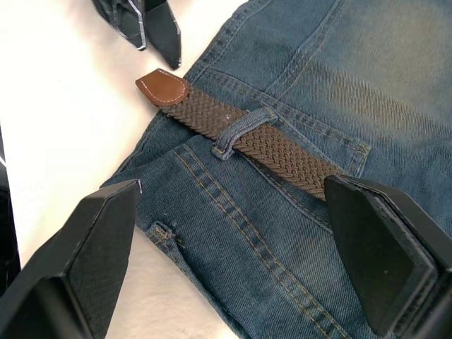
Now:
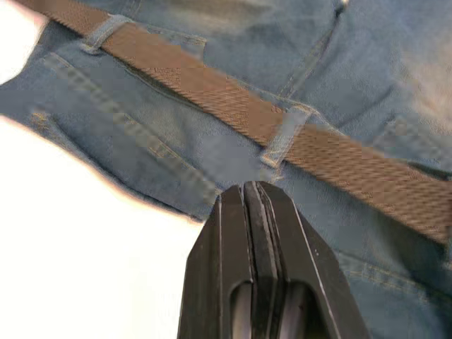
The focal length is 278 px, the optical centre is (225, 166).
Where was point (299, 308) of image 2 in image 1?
on the gripper
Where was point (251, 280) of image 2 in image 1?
on the gripper
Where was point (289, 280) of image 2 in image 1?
on the gripper
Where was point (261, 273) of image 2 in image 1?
on the gripper
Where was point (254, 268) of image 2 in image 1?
on the gripper
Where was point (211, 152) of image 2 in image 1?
hidden
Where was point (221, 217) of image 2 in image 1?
on the gripper
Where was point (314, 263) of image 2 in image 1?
on the gripper
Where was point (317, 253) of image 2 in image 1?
on the gripper
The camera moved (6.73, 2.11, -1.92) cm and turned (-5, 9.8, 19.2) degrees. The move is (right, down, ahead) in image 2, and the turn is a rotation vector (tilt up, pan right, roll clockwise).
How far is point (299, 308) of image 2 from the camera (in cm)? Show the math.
Match in image 1: it moves with the camera, so can't triangulate
Estimated depth ≈ 5.8 cm
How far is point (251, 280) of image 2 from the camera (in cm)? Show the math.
Match in image 1: it moves with the camera, so can't triangulate
Estimated depth ≈ 5.6 cm
